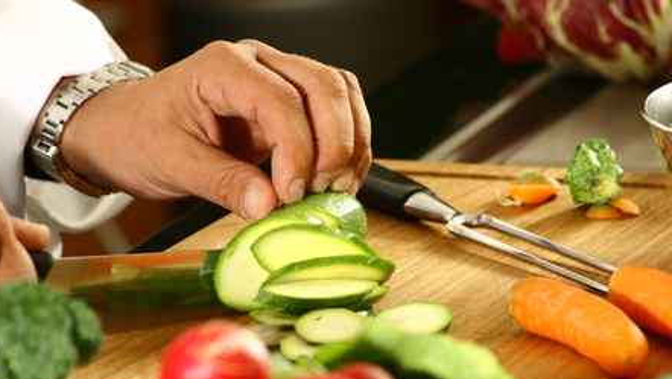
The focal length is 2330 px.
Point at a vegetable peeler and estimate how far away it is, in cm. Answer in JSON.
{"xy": [465, 224], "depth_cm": 129.5}
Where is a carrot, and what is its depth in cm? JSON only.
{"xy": [580, 323], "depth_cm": 113.3}
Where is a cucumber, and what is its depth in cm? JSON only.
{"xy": [335, 270], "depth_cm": 117.2}
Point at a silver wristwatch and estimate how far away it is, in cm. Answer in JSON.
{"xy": [63, 114], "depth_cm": 133.8}
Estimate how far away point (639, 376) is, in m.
1.120
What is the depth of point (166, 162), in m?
1.279
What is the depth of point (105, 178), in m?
1.335
